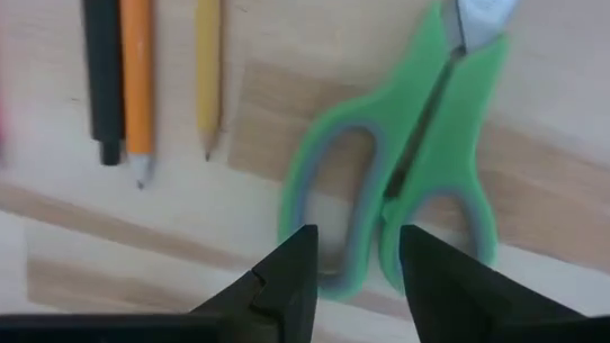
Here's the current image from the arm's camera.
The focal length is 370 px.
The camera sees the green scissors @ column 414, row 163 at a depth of eleven centimetres.
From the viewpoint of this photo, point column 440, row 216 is thirteen centimetres away.
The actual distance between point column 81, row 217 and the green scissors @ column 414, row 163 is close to thirteen centimetres.
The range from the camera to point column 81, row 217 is fourteen centimetres.
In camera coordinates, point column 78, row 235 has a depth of fifteen centimetres.
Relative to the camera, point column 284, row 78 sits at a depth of twelve centimetres.
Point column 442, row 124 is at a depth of eleven centimetres.
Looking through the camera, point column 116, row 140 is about twelve centimetres away.
